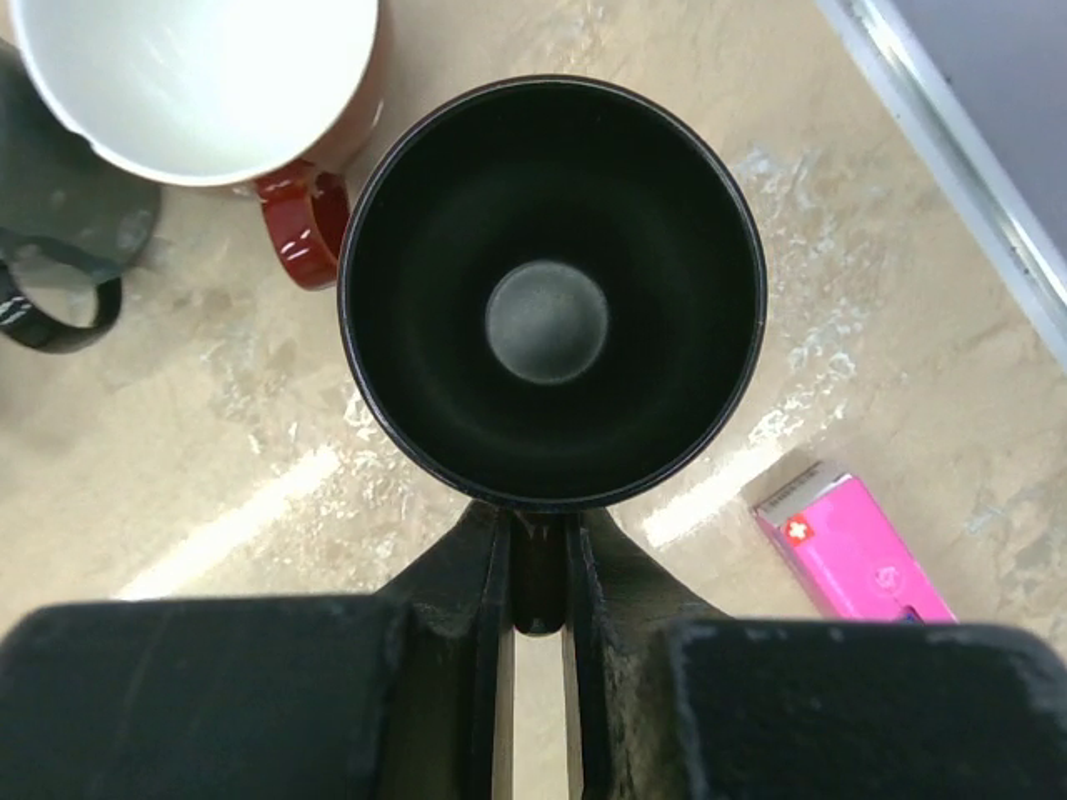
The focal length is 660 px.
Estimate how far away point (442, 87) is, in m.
0.28
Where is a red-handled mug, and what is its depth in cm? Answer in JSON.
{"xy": [194, 92], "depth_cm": 23.7}
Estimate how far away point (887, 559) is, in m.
0.26
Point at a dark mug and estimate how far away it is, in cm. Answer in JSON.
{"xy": [554, 282], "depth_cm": 15.7}
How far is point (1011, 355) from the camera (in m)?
0.28
